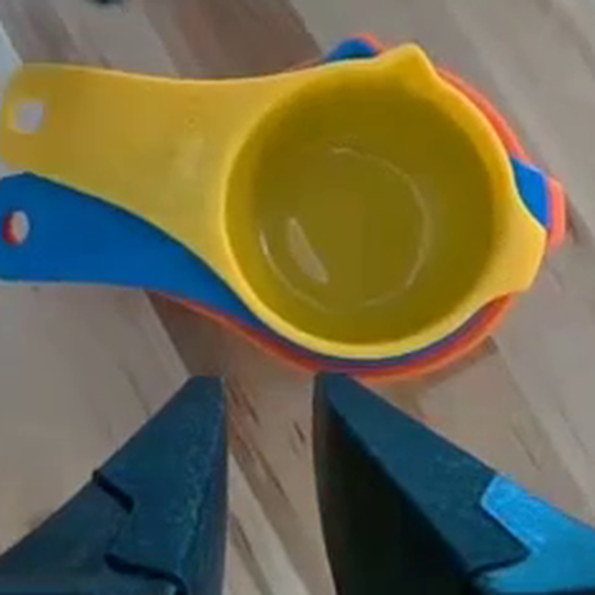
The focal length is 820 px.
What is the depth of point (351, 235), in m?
0.22
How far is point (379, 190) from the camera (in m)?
0.21
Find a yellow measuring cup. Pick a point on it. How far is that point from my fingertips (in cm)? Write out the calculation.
Where the fingertips would meet: at (278, 406), depth ≈ 10.9 cm
Yellow measuring cup: at (321, 175), depth ≈ 21.7 cm
Forward = object depth - fingertip depth = 21.7 - 10.9 = 10.8 cm
Right of the fingertips ≈ 2.2 cm
Down from the fingertips ≈ -4.3 cm
Distance = √(forward² + right² + down²) = √(10.8² + 2.2² + (-4.3)²) = 11.8 cm
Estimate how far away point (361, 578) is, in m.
0.09
